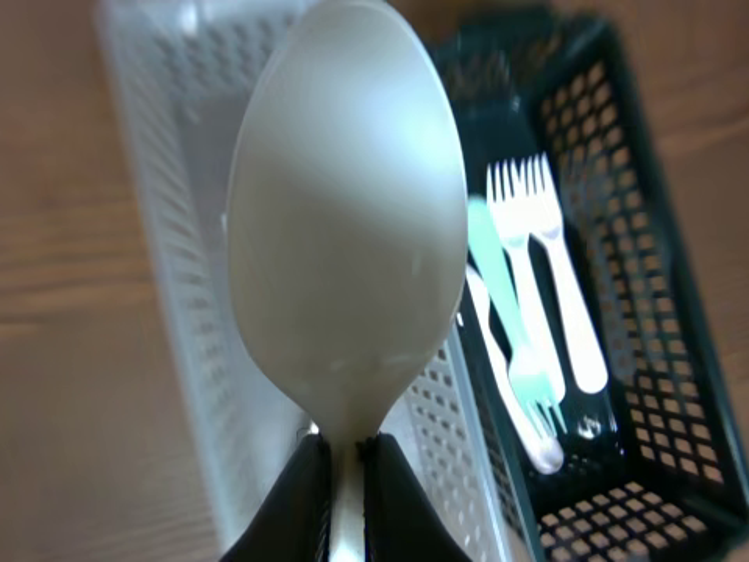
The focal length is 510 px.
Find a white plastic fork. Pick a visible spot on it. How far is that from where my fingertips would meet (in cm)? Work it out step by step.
Where the fingertips would meet: at (335, 460), depth: about 9.5 cm
White plastic fork: at (543, 202), depth: about 33.2 cm
Ahead = object depth - fingertip depth = 33.2 - 9.5 = 23.7 cm
Right of the fingertips: about 13.4 cm
Down from the fingertips: about -8.6 cm
Total distance = sqrt(ahead^2 + right^2 + down^2) = sqrt(23.7^2 + 13.4^2 + (-8.6)^2) = 28.6 cm
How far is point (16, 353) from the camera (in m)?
0.294
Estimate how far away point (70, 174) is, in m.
0.303
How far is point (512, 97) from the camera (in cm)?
33.1
